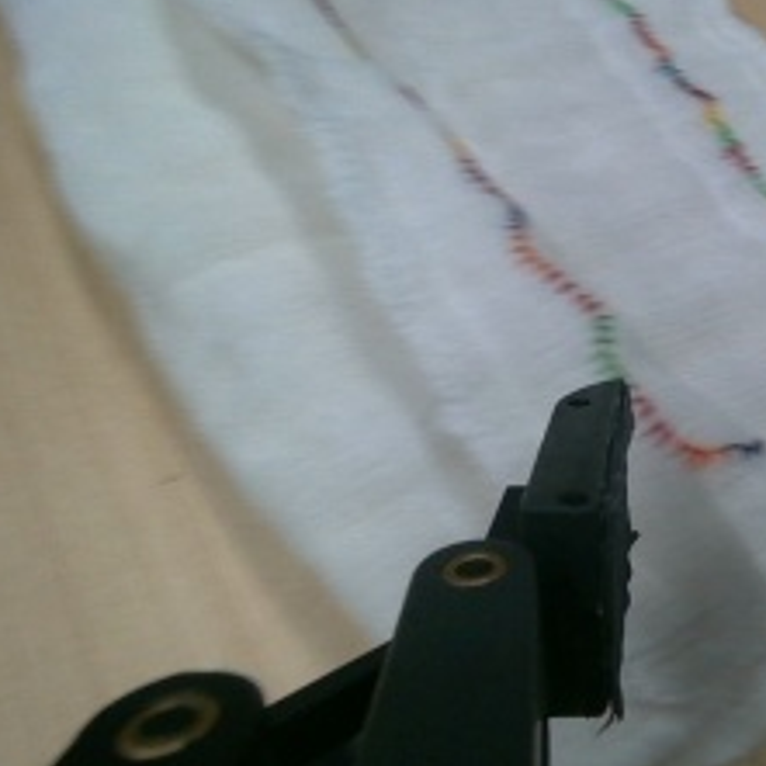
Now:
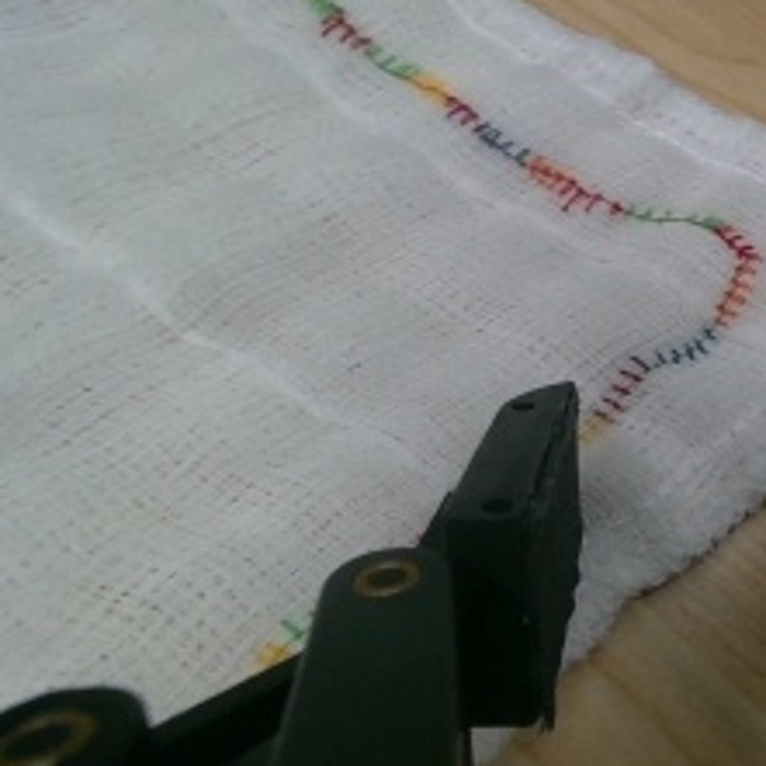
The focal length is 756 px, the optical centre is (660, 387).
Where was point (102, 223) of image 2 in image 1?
[571, 265]
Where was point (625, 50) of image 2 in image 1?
out of view
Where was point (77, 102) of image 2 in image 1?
[564, 180]
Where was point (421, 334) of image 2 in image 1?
out of view
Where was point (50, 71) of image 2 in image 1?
[549, 156]
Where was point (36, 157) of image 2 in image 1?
[536, 213]
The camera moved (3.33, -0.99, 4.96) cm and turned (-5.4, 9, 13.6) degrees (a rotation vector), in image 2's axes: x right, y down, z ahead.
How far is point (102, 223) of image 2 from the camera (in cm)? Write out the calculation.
Match in image 1: (571, 265)
Lens distortion: small
Without the rotation = (571, 265) rotated by (5.4, -9, -13.6) degrees = (409, 226)
Parallax in x = 409 − 102 = 307 px
Pixels from centre = 409 − 660 = -251 px
Depth = (focal length × move right − pixels from centre × move ahead) / parallax = (756 × 3.33 − (-251) × 4.96) / 307 = (2517.48 − (-1244.96)) / 307 = 3762.44 / 307 = 12.3 cm
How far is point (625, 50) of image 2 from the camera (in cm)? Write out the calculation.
Match in image 1: out of view, so can't triangulate
Depth by eye ≈ 15.0 cm
